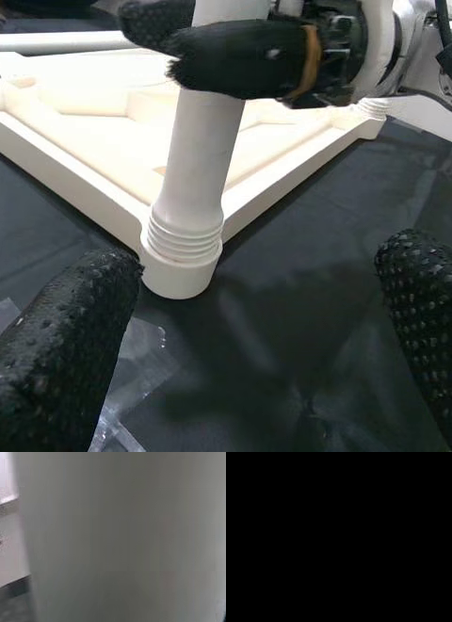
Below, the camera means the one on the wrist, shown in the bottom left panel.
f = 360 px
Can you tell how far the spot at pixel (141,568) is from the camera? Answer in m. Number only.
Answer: 0.059
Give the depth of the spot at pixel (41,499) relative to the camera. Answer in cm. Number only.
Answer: 5.9
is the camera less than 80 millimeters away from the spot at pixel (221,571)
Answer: Yep
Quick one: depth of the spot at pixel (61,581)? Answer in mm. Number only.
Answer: 65
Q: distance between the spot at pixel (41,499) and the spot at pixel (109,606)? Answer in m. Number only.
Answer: 0.022
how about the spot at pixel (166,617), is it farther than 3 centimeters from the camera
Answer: Yep
